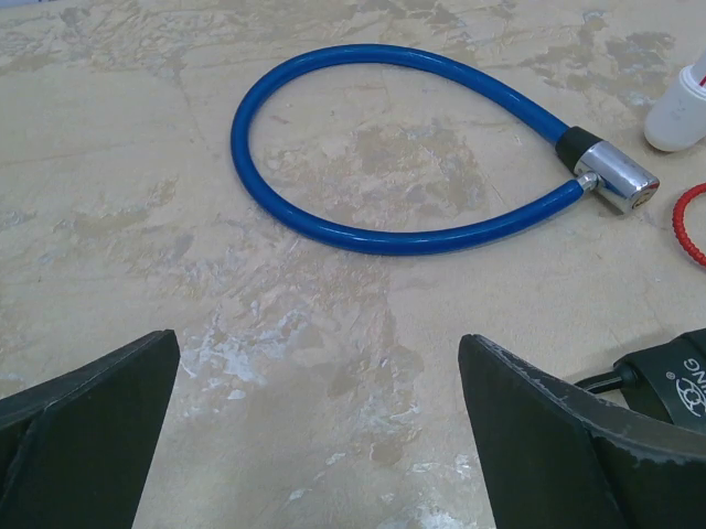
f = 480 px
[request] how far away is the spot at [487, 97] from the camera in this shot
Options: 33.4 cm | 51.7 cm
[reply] 33.4 cm
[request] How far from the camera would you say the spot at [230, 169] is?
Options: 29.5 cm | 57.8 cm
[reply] 29.5 cm
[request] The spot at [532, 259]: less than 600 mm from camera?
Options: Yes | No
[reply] Yes
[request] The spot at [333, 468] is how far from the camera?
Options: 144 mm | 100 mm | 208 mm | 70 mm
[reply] 208 mm
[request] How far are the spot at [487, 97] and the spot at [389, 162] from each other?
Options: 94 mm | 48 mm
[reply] 94 mm
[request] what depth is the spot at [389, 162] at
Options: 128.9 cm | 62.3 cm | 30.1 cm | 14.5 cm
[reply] 30.1 cm
